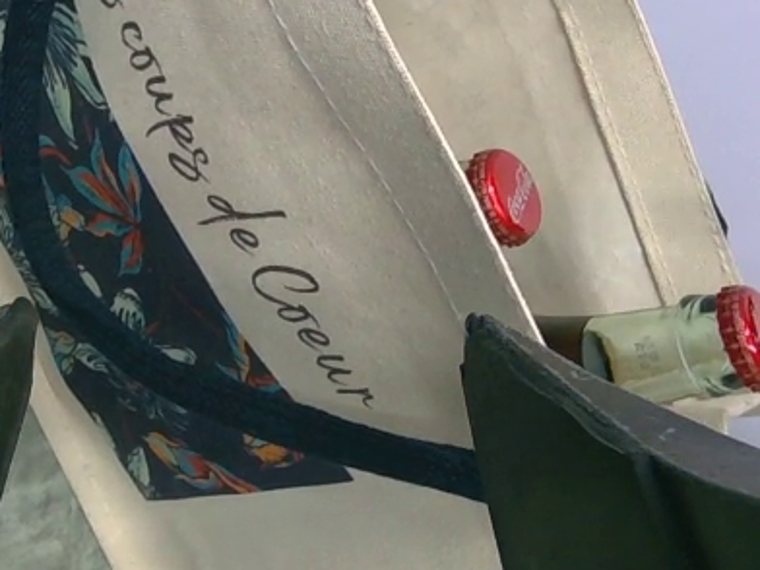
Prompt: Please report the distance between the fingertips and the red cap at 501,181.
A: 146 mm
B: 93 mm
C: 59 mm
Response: B

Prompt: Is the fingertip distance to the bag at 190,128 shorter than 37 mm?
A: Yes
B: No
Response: B

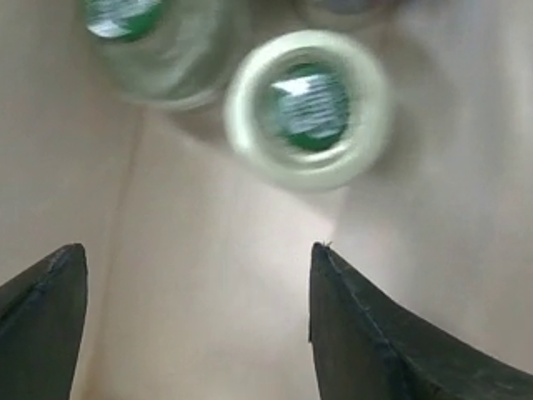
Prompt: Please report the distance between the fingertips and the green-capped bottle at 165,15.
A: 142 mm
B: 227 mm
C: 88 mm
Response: C

